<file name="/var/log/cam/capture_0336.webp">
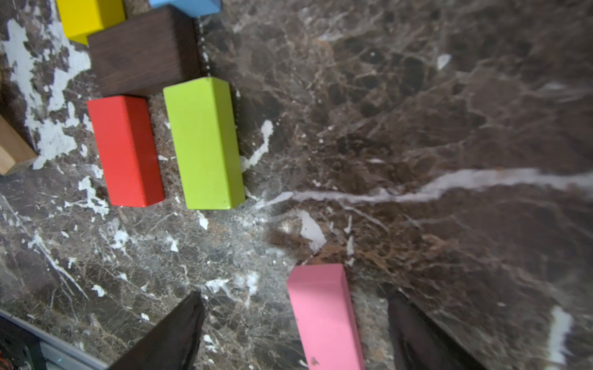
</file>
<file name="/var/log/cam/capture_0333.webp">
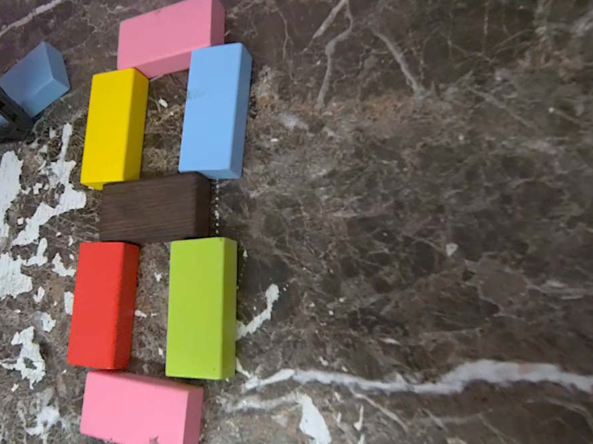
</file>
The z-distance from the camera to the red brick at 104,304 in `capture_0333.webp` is 23.3 cm.
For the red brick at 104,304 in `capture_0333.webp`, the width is 3.3 cm.
